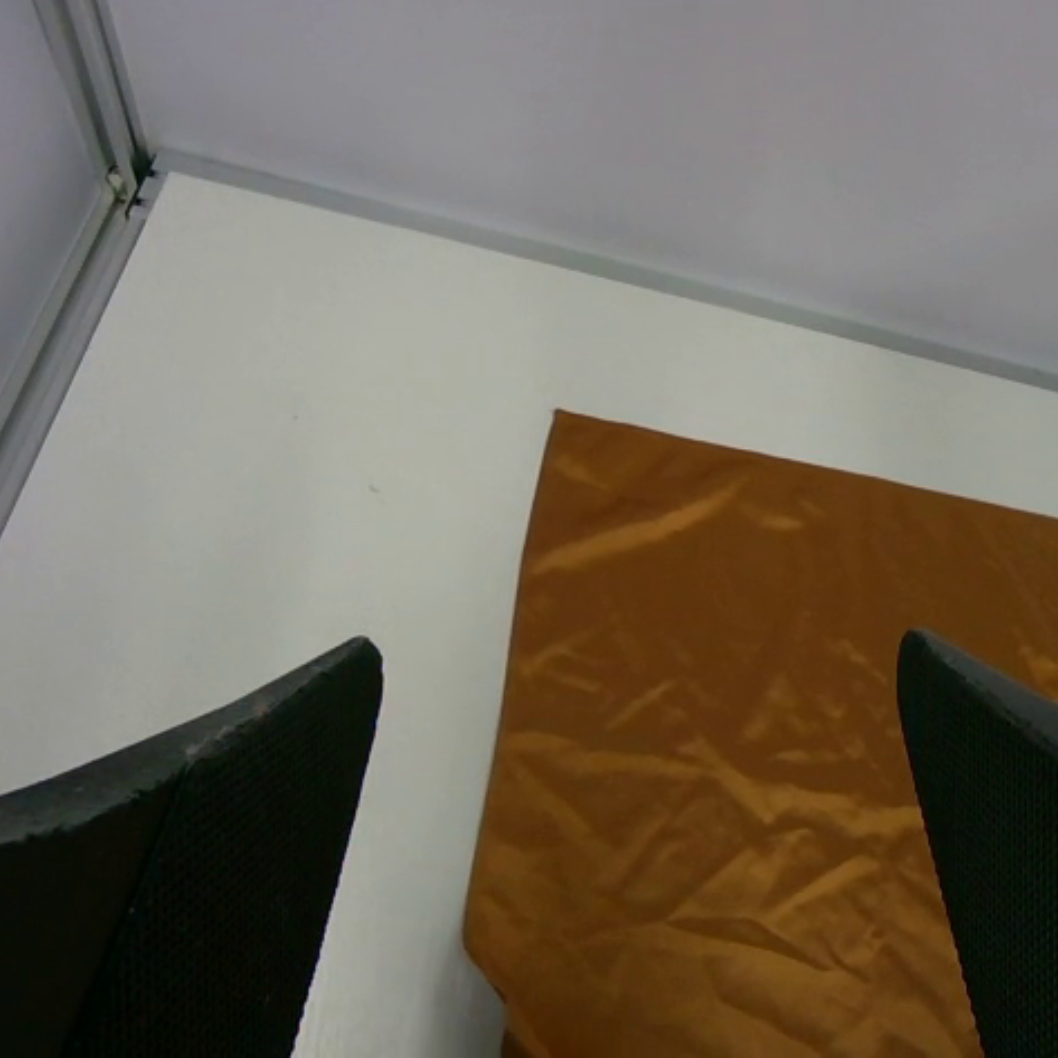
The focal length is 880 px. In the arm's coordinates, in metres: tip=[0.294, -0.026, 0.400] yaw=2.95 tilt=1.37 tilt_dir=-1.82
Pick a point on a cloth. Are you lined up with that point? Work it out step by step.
Cloth: pixel (705, 880)
Going straight down, the gripper lands at: (450, 881)
Offset right in the picture ≈ 0.151 m
Offset up in the picture ≈ 0.005 m
Picture right, in the arm's axes = (cos(yaw), sin(yaw)) = (cos(2.95), sin(2.95)) = (-0.982, 0.190)
Picture up, in the arm's axes = (-sin(yaw), cos(yaw)) = (-0.190, -0.982)
Move = offset right × picture right + offset up × picture up = 0.151 × (-0.982, 0.190) + 0.005 × (-0.190, -0.982) = (-0.149, 0.024) m
Goal = tip + move = (0.294, -0.026) + (-0.149, 0.024) = (0.145, -0.002) m
Length of the move = √((-0.149)² + 0.024²) = 0.151 m
Lined up (within 0.02 m)? 0.151 ≥ 0.02, so no
